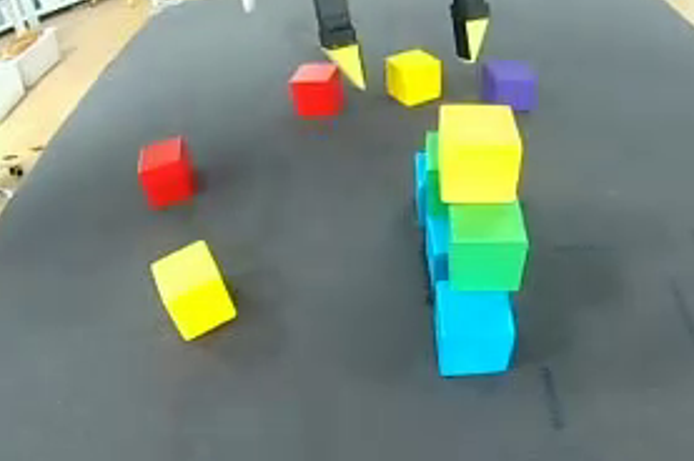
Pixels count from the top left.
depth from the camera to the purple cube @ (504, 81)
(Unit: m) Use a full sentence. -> Along the camera's viewing axis, the purple cube @ (504, 81) is 0.343 m out.
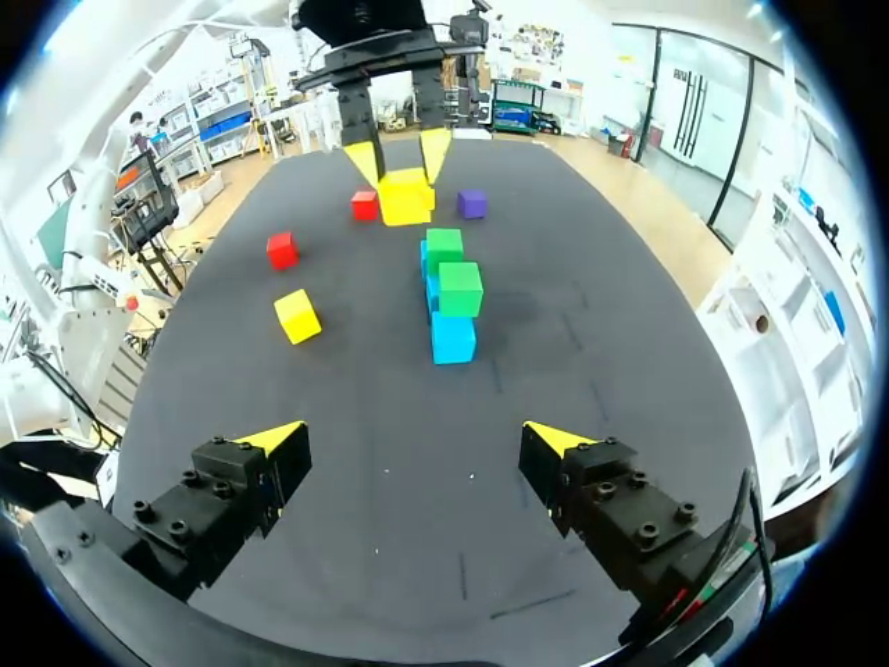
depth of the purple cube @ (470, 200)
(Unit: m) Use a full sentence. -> Along the camera's viewing axis, the purple cube @ (470, 200) is 0.343 m out.
